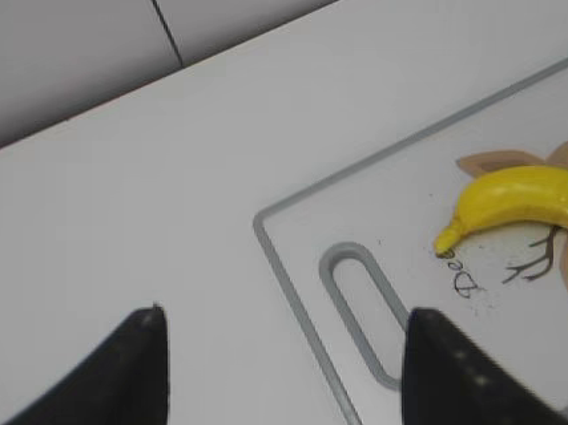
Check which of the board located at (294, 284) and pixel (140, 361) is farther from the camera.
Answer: The board located at (294, 284) is further away.
